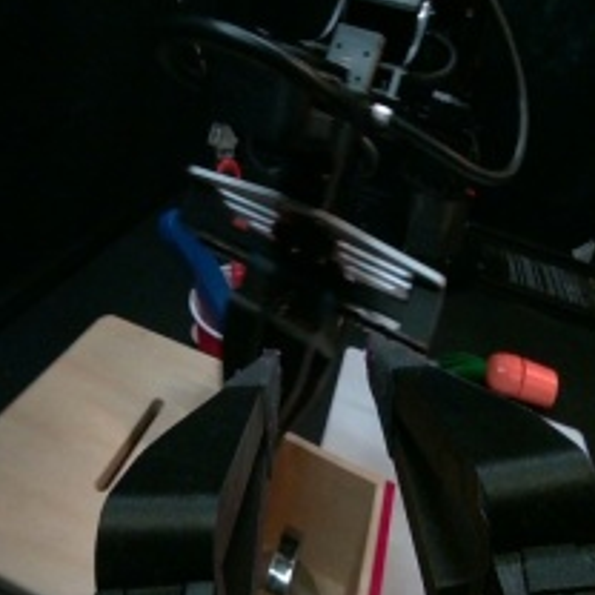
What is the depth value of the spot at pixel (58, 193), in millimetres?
Depth: 525 millimetres.
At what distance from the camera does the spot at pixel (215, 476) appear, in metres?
The camera is 0.079 metres from the spot at pixel (215, 476).
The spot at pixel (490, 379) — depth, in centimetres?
I'd say 51.0 centimetres.
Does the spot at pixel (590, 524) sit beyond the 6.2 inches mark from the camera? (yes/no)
no
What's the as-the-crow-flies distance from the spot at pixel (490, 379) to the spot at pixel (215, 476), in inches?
About 19.5 inches, straight-line.
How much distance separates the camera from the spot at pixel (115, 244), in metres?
I'd estimate 0.609 metres.
